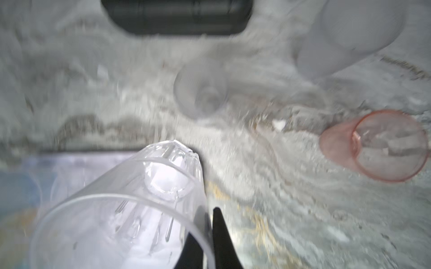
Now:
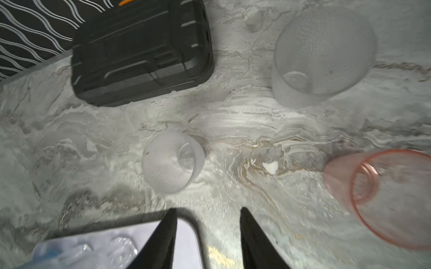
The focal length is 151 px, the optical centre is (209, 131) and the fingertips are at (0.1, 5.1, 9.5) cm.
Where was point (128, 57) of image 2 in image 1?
out of view
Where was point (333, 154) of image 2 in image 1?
[332, 123]
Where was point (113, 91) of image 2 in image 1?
[147, 14]
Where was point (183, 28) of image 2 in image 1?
out of view
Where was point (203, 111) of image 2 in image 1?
[228, 62]
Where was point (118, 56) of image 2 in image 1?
out of view
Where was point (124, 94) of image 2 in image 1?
[155, 22]
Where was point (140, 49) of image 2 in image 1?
out of view
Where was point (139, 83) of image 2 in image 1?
[177, 13]
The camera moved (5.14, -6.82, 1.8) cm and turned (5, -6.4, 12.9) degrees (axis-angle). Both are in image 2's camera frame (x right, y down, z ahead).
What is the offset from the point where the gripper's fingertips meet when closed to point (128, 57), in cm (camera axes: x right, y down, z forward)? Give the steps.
In image 1: out of view, so can't triangulate
Depth ≈ 23.3 cm
Right of the camera ≈ -12.4 cm
Down from the camera ≈ -10.6 cm
From the fingertips = (right, down, depth) - fingertips = (-12.4, -10.6, 23.3) - (0.1, 5.1, 9.5) = (-12.5, -15.7, 13.8) cm
Between the fingers? no
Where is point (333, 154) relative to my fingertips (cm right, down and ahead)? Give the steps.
In image 1: (332, 123)
Lens distortion: small
With the camera's turn undone = (332, 123) rotated by (-5, 6.4, -12.9) degrees = (357, 104)
Shift in y = 104 - 154 = -50 px
Pixels from centre = 104 - 131 = -27 px
Depth = (focal length × move down - pixels from centre × move ahead) / shift = (151 × (-6.82) - (-27) × 1.8) / (-50) = (-1029.82 - (-48.6)) / (-50) = -981.22 / (-50) = 19.6 cm
Right of the camera ≈ 16.3 cm
Down from the camera ≈ 2.8 cm
From the fingertips = (right, down, depth) - fingertips = (16.3, 2.8, 19.6) - (0.1, 5.1, 9.5) = (16.2, -2.3, 10.1) cm
Between the fingers? no
